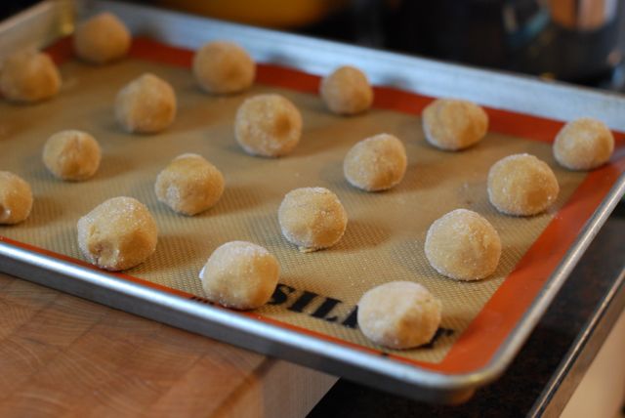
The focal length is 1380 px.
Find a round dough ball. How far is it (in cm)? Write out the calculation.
Location: (399, 314)
Edges: (357, 313), (439, 316)
Size in pixels = sqrt((439 - 357)^2 + (316 - 313)^2) = 82 px
True size: about 3.5 cm
Distance from the camera = focal length * true size / size in pixels = 1380 * 3.5 / 82 = 58.9 cm
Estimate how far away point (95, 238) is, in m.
0.642
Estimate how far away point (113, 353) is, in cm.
59.7
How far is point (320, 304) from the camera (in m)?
0.622
